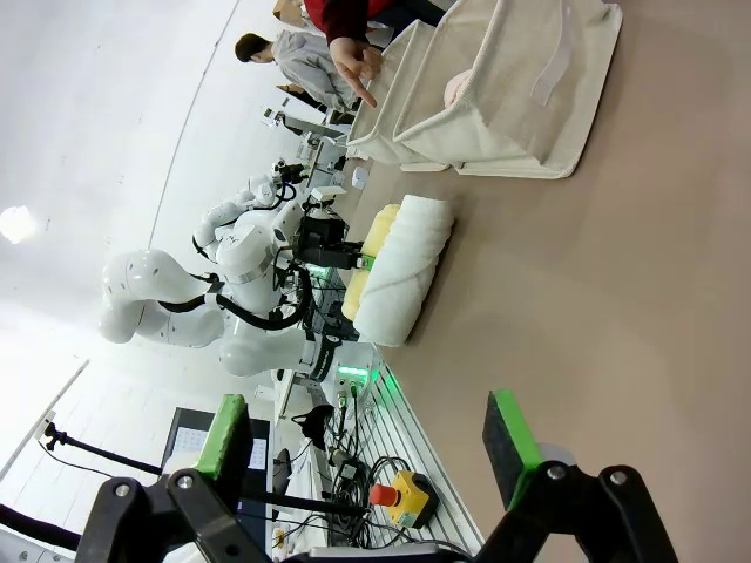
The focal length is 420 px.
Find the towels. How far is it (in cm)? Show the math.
Location: (405, 276)
Edges: (374, 343), (432, 198)
Apparent size = √((432 - 374)² + (343 - 198)²) = 156 px
True size ≈ 21.4 cm
Depth = focal length · true size / apparent size = 420 · 21.4 / 156 = 57.6 cm
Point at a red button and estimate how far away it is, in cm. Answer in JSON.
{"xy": [381, 495], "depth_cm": 64.8}
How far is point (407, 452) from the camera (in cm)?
79.5
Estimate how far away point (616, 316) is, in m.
0.280
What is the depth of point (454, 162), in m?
0.549
